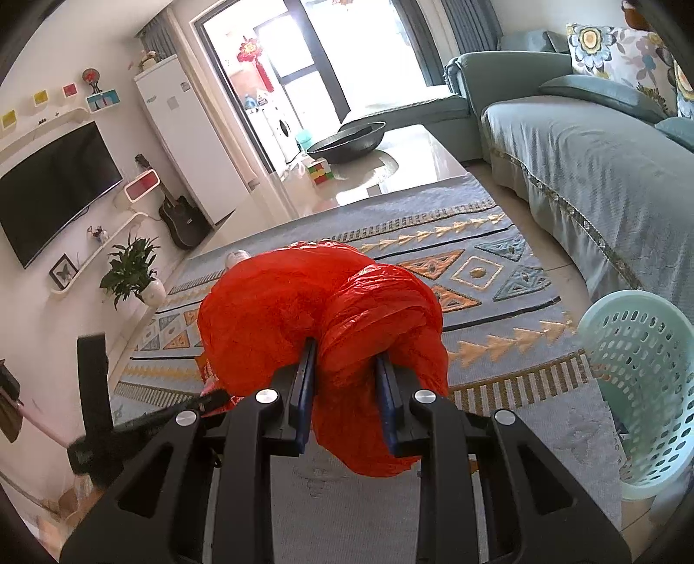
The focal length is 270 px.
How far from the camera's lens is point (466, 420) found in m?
0.067

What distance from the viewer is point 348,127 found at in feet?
4.137

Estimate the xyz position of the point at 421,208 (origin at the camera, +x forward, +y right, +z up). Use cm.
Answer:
(40.4, 11.9, 11.7)

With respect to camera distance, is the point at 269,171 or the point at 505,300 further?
the point at 269,171

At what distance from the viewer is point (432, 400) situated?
0.071 m

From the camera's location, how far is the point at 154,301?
147.0 centimetres

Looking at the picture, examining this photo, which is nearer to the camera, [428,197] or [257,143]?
[428,197]

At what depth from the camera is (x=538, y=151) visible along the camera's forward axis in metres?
0.593

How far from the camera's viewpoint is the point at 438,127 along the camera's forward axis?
3.852ft

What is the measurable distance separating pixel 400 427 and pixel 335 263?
0.071m

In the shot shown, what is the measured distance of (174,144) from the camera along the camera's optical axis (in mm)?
1702

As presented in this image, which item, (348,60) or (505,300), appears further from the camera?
(348,60)

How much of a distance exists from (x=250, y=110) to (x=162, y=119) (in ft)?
3.772

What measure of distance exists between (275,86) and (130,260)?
3.133 meters

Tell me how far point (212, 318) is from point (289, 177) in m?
0.873

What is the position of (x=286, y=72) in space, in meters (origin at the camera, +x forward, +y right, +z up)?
(2.838, -0.852, 2.937)

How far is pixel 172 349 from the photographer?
0.373 meters

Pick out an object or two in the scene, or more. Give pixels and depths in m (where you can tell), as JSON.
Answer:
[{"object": "low glossy table", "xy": [391, 161], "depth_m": 0.634}, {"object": "bunched red plastic bag", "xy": [321, 304], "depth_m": 0.106}, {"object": "grey-blue sofa", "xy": [586, 165]}, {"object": "pale green perforated basket", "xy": [642, 391]}]
